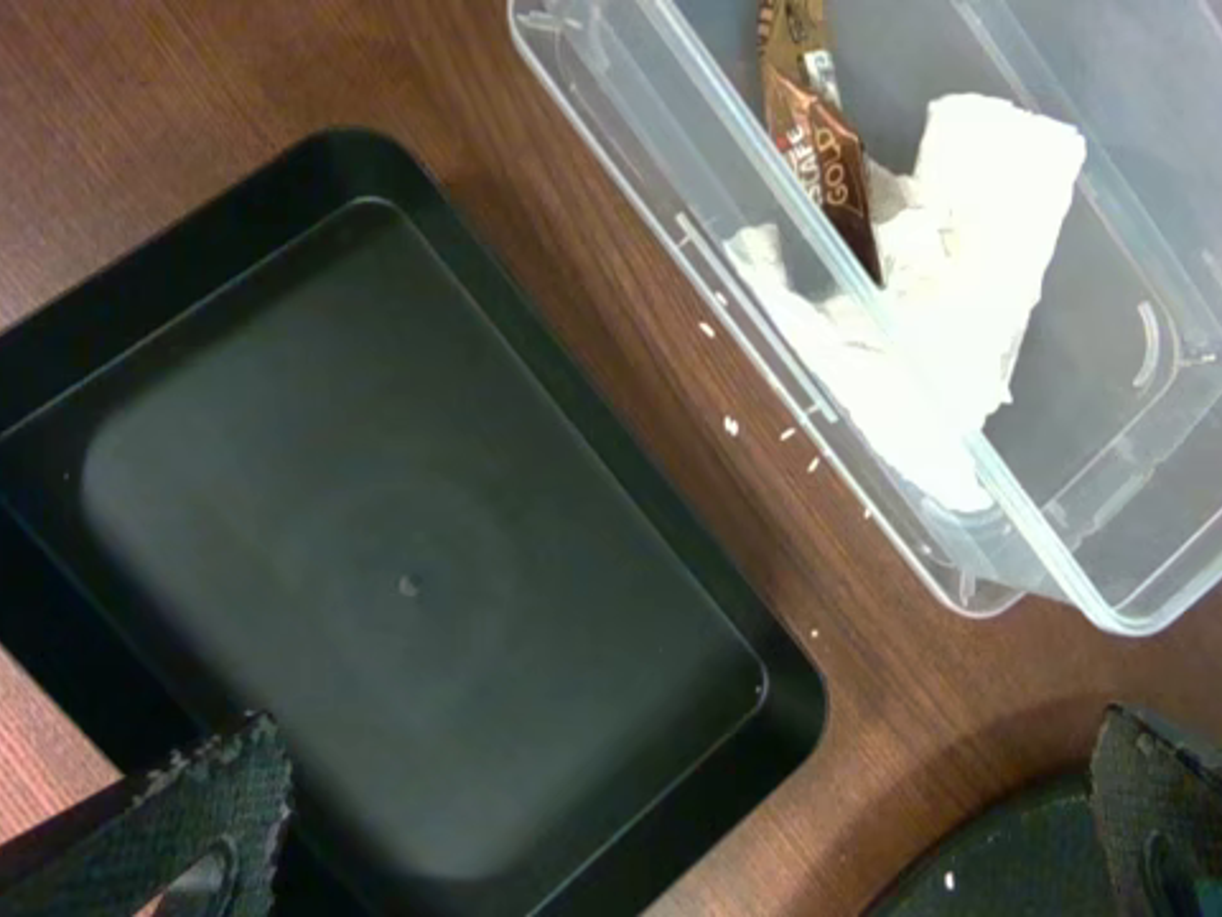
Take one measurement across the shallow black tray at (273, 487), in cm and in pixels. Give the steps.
True span ≈ 19.4 cm
Opposite edges: (124, 768), (596, 397)
Span in pixels = √((596 − 124)² + (768 − 397)²) = 600 px
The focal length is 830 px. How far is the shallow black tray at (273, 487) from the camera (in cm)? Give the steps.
Distance = focal length × true span / span in pixels = 830 × 19.4 / 600 = 26.8 cm
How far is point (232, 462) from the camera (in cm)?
29.5
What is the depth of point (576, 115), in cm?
32.7
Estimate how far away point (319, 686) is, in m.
0.299
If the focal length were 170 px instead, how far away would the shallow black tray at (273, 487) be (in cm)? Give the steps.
Distance = focal length × true span / span in pixels = 170 × 19.4 / 600 = 5.5 cm
